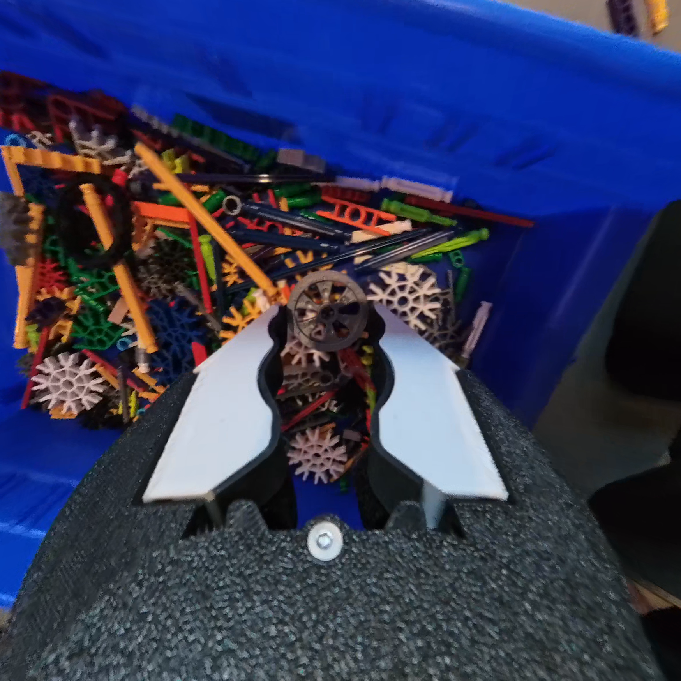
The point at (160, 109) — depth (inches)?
5.2

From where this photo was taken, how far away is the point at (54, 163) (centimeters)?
13.7

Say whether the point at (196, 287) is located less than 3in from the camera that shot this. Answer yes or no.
no

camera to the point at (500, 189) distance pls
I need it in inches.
5.1

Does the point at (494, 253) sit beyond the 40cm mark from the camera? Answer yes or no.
no

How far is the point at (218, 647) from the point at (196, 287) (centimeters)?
15.7

